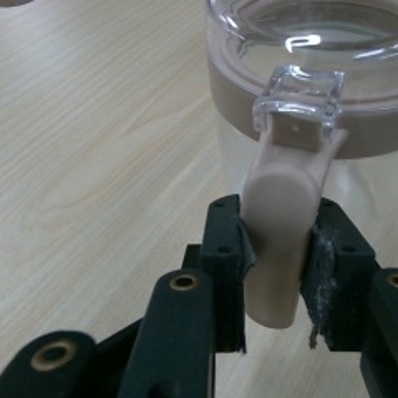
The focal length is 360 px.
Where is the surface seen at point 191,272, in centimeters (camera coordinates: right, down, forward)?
(-0.1, 1.5, 7.5)

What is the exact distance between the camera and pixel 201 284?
7.1cm

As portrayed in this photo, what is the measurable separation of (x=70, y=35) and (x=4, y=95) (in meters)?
0.086

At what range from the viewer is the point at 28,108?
26.5 cm

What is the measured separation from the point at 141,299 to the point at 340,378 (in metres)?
0.087

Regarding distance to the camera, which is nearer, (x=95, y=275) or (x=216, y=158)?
(x=95, y=275)

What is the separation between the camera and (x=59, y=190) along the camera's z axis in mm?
211

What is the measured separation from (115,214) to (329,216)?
5.11 inches

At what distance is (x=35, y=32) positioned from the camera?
338 mm

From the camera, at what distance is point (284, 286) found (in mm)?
91

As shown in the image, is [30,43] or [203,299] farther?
[30,43]

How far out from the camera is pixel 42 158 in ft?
0.754

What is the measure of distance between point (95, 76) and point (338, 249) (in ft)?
0.833

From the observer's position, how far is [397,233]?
162 mm

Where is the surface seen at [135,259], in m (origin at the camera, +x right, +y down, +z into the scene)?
(-0.030, 0.029, 0.175)

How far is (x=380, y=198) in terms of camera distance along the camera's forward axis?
17.6 centimetres
